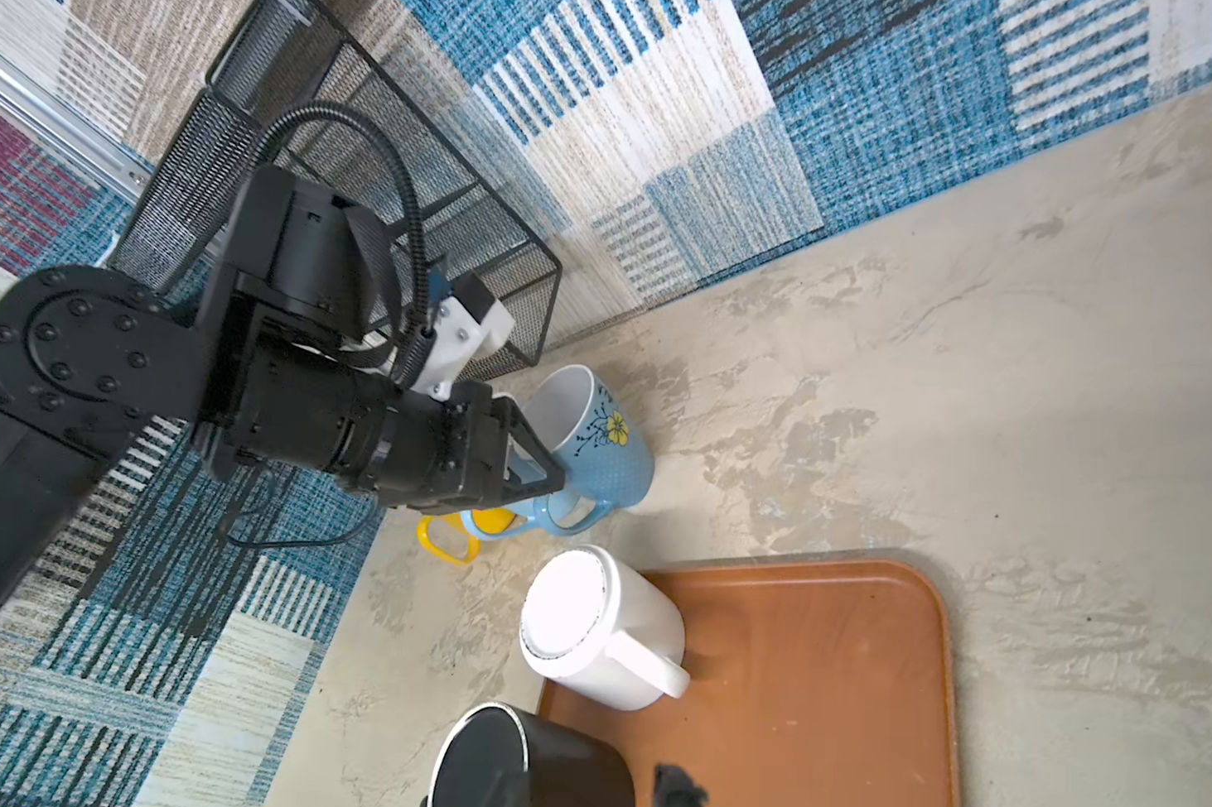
Q1. Depth to the white mug at 602,626, please.
A1. 32.6 cm

Q2. length the white mug at 602,626 please
A2. 10.9 cm

Q3. Can you measure the white mug at 602,626 to the blue mug at 608,447?
A3. 14.2 cm

